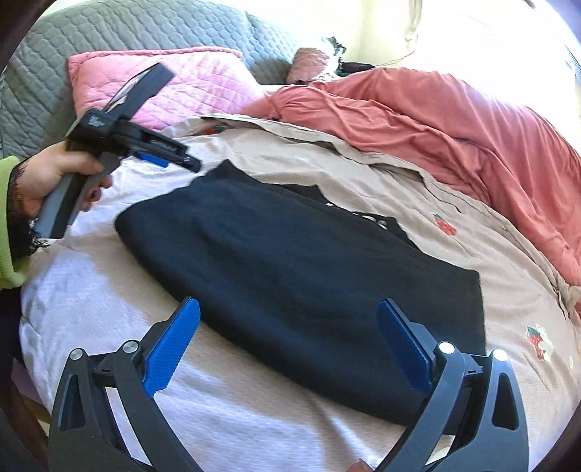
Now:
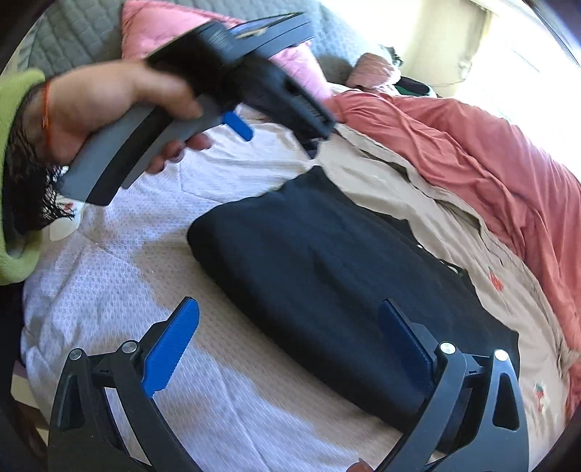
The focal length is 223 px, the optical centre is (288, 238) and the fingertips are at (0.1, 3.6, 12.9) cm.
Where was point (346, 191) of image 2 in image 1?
[257, 174]
